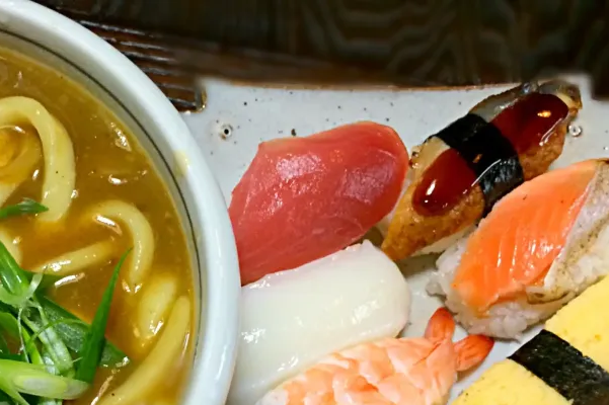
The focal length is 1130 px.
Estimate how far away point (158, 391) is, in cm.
31.5
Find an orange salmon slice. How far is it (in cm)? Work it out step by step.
Pixel: (523, 237)
Opposite edges: (464, 300), (592, 160)
Size in pixels = √((592 − 464)² + (300 − 160)²) = 190 px
True size ≈ 6.5 cm
Distance from the camera = focal length × true size / size in pixels = 1130 × 6.5 / 190 = 38.7 cm
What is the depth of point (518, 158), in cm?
39.6
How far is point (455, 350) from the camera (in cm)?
38.7
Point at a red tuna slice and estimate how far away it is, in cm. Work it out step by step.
Pixel: (314, 194)
Opposite edges: (237, 245), (401, 142)
Size in pixels = √((401 − 237)² + (245 − 142)²) = 194 px
True size ≈ 6.7 cm
Distance from the camera = focal length × true size / size in pixels = 1130 × 6.7 / 194 = 39.0 cm
